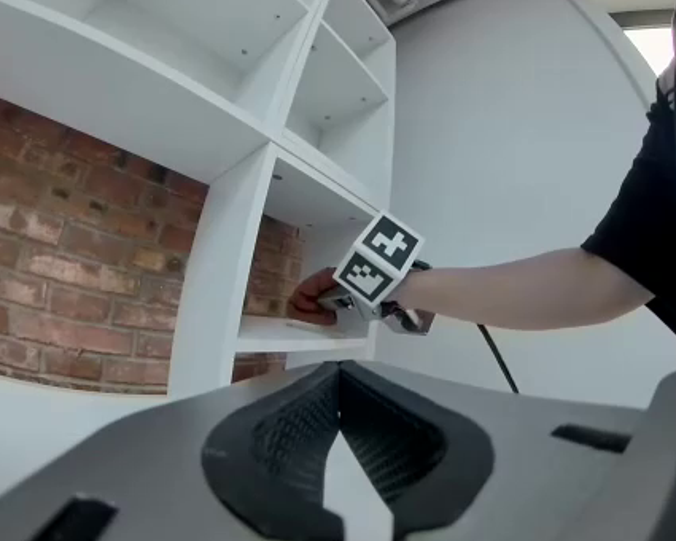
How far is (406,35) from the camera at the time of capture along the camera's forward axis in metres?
1.004

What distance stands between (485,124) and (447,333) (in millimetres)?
715

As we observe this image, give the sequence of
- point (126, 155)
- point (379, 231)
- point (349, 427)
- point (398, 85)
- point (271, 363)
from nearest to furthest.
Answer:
point (349, 427) → point (379, 231) → point (126, 155) → point (271, 363) → point (398, 85)

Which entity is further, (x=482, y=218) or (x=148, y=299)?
(x=482, y=218)

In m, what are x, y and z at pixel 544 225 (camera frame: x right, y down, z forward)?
(0.567, -0.111, 0.534)

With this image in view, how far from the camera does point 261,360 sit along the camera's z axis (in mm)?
625

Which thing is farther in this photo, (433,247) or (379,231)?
(433,247)

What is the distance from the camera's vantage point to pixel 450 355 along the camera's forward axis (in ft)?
2.137

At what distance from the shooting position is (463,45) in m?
0.754

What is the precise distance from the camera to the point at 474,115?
2.304ft

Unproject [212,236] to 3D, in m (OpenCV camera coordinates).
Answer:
(-0.192, -0.050, 0.340)

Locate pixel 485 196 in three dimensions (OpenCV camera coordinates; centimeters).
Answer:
(46.0, -22.1, 65.5)

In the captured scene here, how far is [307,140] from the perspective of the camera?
642 millimetres

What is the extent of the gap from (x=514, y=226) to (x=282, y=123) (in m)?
0.660

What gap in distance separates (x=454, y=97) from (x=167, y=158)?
1010mm

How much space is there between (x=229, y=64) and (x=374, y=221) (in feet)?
1.869

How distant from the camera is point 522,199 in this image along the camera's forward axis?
1.907 ft

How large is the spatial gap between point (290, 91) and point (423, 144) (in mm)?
712

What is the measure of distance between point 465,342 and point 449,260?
0.820 feet

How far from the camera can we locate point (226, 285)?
26.9 centimetres

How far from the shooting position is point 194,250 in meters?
0.388

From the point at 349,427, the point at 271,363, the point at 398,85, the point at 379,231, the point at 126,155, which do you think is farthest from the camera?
the point at 398,85

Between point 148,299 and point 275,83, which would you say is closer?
point 275,83
